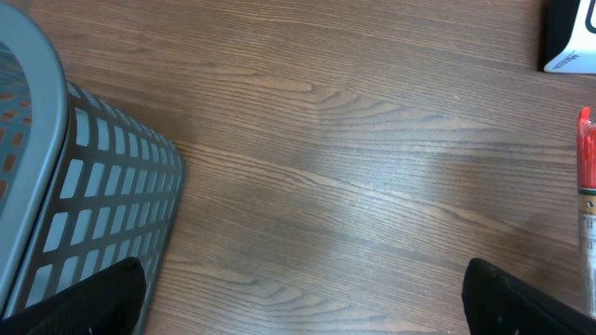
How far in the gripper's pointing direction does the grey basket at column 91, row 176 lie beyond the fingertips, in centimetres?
12.3
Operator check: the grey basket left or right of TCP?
left
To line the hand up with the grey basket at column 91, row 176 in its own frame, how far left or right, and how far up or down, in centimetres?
15.1 left, 2.9 down
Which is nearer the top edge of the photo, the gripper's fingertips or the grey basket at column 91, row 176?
the grey basket at column 91, row 176
